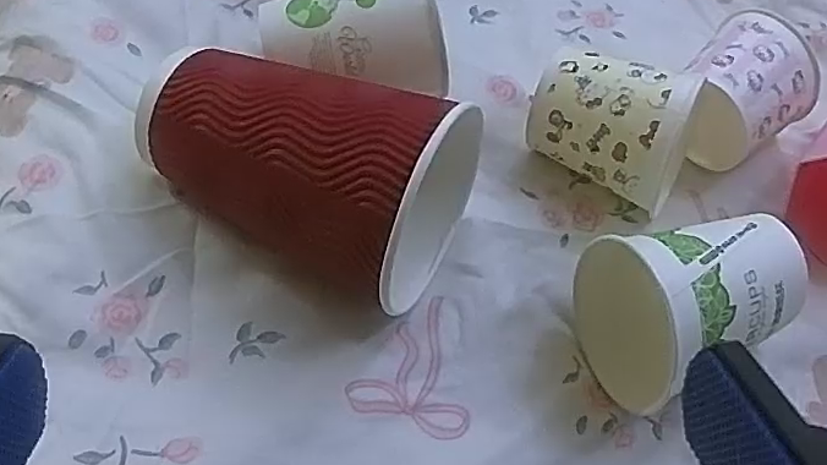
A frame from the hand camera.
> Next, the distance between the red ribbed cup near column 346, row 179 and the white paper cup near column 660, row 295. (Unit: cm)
I'd say 11.7 cm.
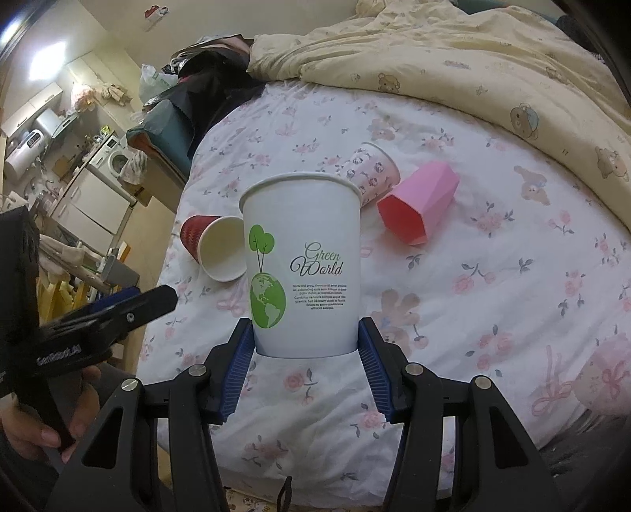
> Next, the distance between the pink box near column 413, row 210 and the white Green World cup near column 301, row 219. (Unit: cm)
I'd say 15.0 cm.
